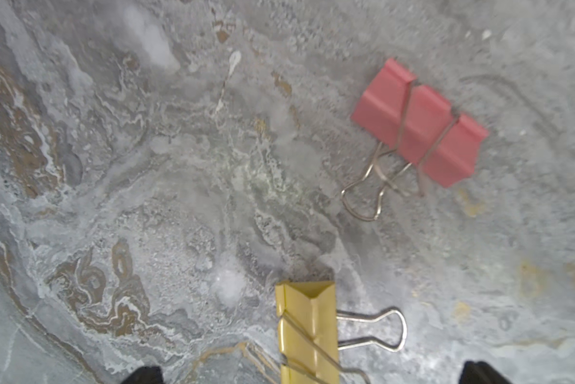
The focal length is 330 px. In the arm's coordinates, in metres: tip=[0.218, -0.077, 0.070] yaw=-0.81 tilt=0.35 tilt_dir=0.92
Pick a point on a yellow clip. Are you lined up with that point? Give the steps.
Yellow clip: at (308, 346)
Where the gripper would land: (317, 308)
Gap right in the picture ≈ -0.004 m
Gap up in the picture ≈ -0.017 m
Picture right, in the arm's axes = (cos(yaw), sin(yaw)) = (cos(-0.81), sin(-0.81)) = (0.689, -0.724)
Picture up, in the arm's axes = (-sin(yaw), cos(yaw)) = (0.724, 0.689)
Move = gap right × picture right + gap up × picture up = -0.004 × (0.689, -0.724) + (-0.017) × (0.724, 0.689) = (-0.015, -0.009) m
New position = tip + move = (0.218, -0.077) + (-0.015, -0.009) = (0.203, -0.086) m
Distance to move = √((-0.015)² + (-0.009)²) = 0.017 m
Lined up (within 0.02 m)? 0.017 < 0.02, so yes
